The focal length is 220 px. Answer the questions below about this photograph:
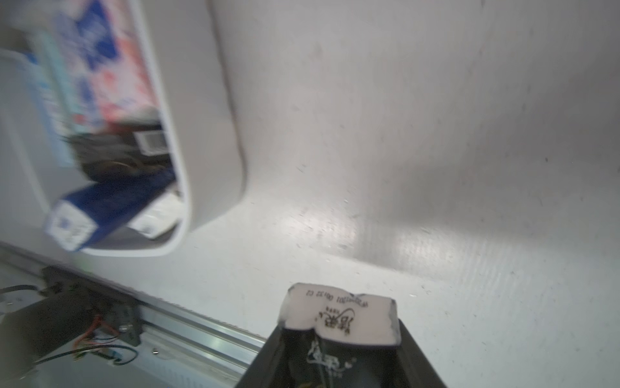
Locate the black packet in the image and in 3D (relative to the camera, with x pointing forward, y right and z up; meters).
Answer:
[339,312], at (0.068, 0.006, -0.033)

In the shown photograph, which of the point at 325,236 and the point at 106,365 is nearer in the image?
the point at 325,236

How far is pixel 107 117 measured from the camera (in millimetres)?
131

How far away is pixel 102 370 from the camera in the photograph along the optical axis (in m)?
0.348

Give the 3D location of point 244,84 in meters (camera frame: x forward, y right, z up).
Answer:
(0.163, -0.056, 0.081)

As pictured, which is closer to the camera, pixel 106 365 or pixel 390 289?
pixel 390 289

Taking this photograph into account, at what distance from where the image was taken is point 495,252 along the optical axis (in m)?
0.139

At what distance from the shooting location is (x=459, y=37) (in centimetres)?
11.8

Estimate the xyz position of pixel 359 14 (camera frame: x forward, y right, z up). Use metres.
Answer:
(0.131, 0.025, 0.105)

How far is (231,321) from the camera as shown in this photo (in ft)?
0.753

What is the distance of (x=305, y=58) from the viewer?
146mm

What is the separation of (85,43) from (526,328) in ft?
1.030

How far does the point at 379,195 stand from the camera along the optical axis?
0.504 feet

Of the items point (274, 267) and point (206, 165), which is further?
point (274, 267)

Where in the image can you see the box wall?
[208,134]

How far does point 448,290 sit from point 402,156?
0.095 m

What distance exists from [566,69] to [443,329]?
0.536ft

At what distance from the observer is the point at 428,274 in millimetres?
156

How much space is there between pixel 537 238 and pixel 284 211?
0.167 metres
